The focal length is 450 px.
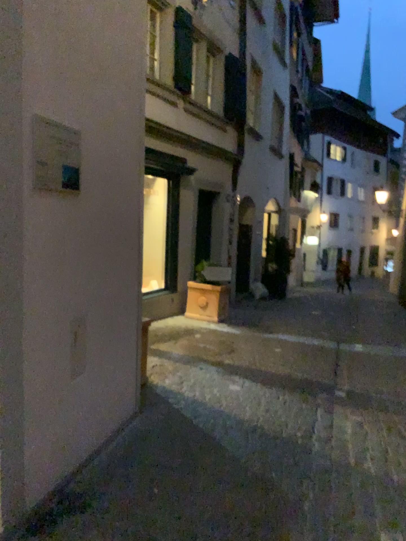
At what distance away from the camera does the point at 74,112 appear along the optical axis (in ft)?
6.93

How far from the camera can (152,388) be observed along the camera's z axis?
11.8 feet

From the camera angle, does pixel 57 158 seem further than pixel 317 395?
No

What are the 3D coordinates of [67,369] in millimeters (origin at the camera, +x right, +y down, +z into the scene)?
(-649, 508, 2191)

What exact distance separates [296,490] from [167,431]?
899 millimetres

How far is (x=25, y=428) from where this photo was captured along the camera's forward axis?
1892mm

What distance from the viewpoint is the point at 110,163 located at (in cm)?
255

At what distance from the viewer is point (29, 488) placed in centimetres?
196

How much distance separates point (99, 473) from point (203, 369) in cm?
192

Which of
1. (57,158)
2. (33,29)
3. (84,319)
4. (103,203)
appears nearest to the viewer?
(33,29)

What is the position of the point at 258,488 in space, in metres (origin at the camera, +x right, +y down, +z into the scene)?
(0.28, 1.14, 2.31)

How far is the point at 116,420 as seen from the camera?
9.18ft

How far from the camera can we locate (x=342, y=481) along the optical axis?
2434mm

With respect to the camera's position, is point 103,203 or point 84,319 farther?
point 103,203

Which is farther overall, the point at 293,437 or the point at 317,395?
the point at 317,395

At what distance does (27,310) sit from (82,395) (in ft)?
2.30

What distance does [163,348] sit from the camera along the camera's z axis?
15.5 feet

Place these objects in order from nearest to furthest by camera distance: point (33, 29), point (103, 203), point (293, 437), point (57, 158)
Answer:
point (33, 29) → point (57, 158) → point (103, 203) → point (293, 437)

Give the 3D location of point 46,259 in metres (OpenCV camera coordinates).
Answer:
(-0.67, -0.02, 1.96)

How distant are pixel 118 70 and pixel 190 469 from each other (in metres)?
2.22

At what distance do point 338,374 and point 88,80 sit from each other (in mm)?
3394

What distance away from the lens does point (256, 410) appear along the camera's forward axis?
333 centimetres

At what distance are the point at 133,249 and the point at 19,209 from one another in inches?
40.7
